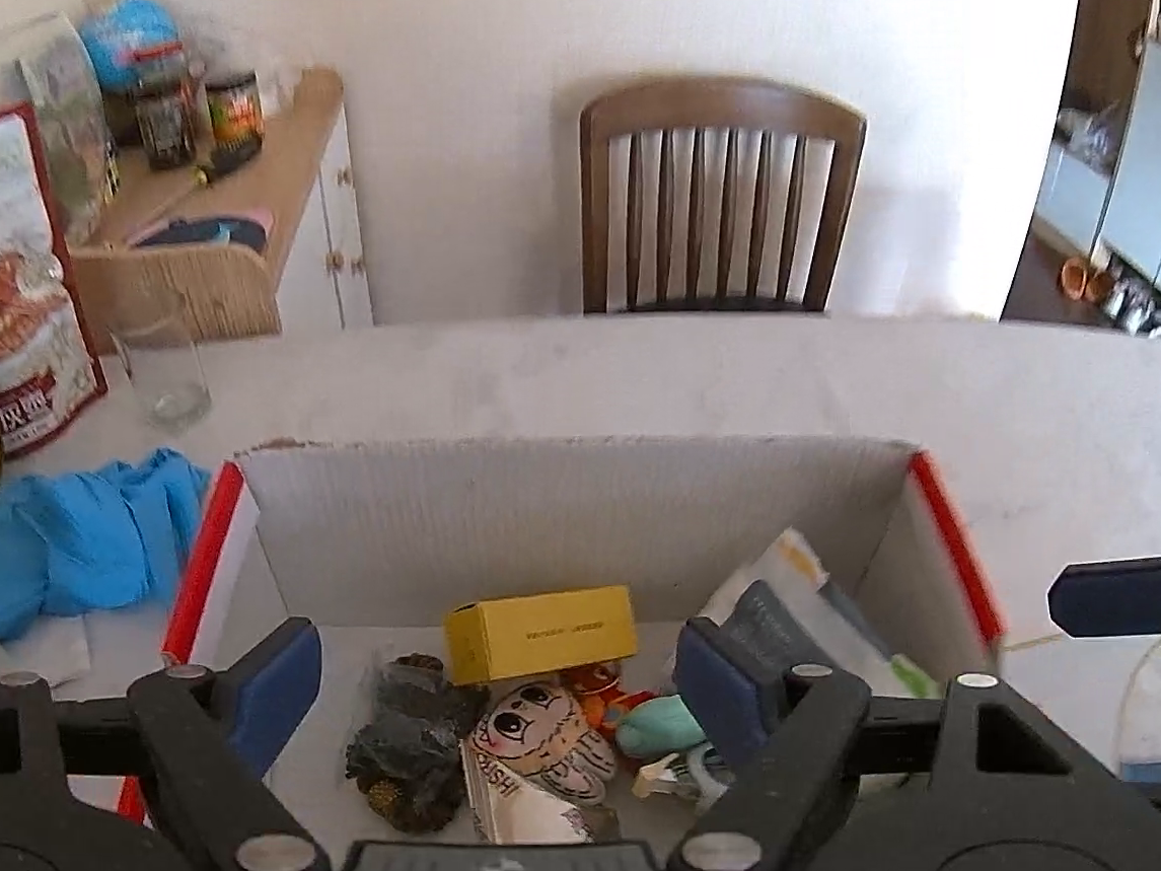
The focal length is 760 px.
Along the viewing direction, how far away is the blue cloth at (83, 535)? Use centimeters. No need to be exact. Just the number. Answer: 34
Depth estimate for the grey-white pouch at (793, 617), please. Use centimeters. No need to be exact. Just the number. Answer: 27
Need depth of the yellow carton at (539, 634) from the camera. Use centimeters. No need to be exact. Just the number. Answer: 28
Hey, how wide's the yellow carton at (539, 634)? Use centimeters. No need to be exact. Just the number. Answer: 3
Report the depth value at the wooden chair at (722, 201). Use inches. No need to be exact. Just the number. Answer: 44
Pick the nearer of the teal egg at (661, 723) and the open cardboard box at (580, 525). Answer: teal egg
